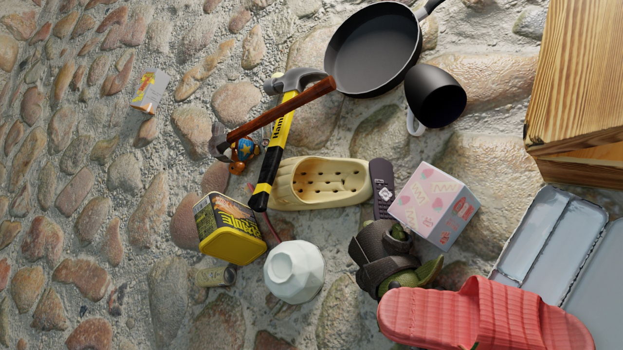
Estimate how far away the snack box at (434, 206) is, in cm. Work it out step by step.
Endpoints: (405, 183), (465, 226)
Physical span ≈ 11.0 cm
Apparent span = √((465 − 405)² + (226 − 183)²) = 74 px
Focal length ≈ 450 px
Distance = focal length × physical span ÷ apparent span = 450 × 11.0 ÷ 74 = 66.9 cm
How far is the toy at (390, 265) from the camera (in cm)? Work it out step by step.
Endpoints: (355, 235), (427, 288)
Physical span ≈ 13.4 cm
Apparent span = √((427 − 355)² + (288 − 235)²) = 89 px
Distance = focal length × physical span ÷ apparent span = 450 × 13.4 ÷ 89 = 67.8 cm
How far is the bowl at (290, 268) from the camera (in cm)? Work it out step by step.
Endpoints: (294, 239), (294, 305)
Physical span ≈ 11.6 cm
Apparent span = 305 − 239 = 66 px
Distance = focal length × physical span ÷ apparent span = 450 × 11.6 ÷ 66 = 79.1 cm
